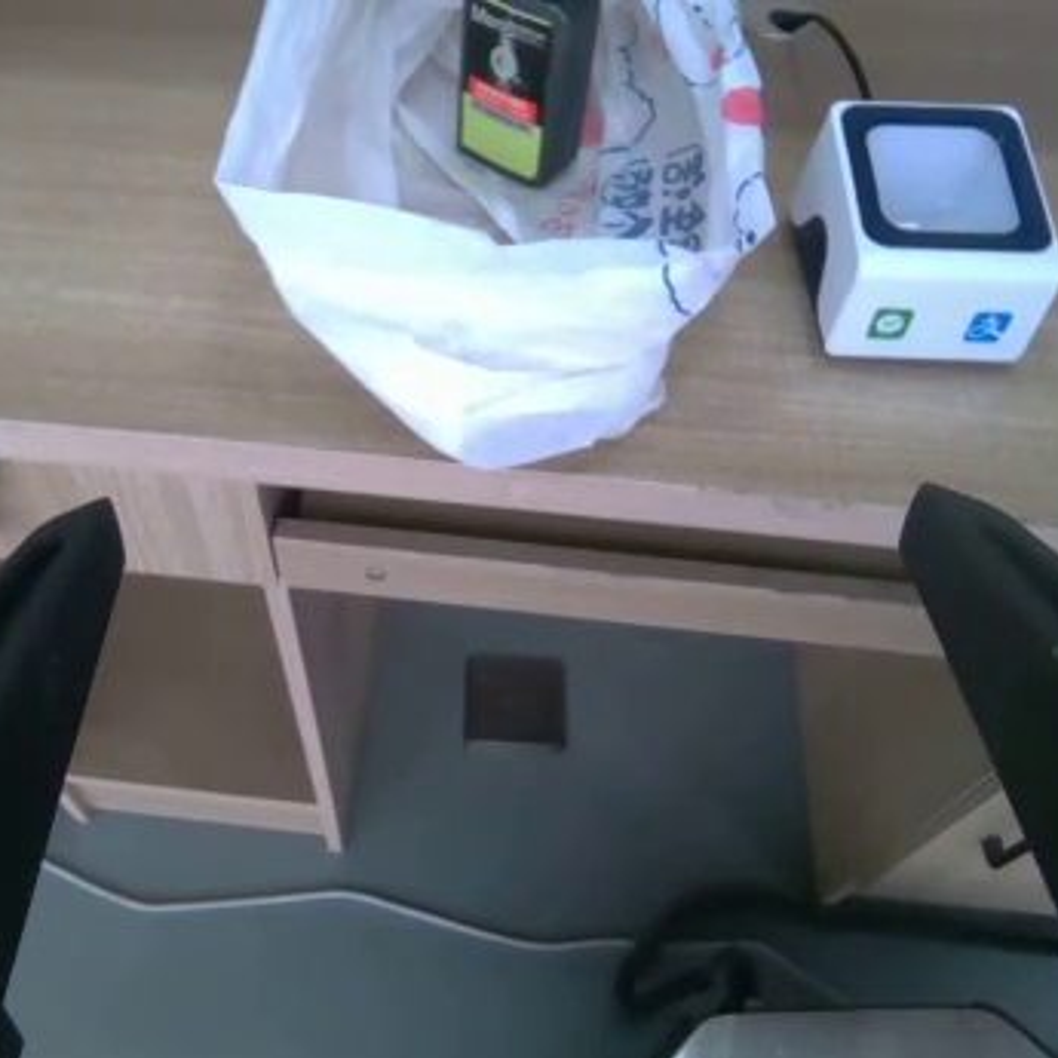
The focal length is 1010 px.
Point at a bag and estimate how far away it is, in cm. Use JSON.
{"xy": [492, 292], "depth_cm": 40.5}
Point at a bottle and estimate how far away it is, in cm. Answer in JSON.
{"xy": [507, 142], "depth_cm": 53.2}
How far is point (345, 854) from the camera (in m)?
1.075
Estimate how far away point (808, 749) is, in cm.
112.2
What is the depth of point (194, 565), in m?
0.572
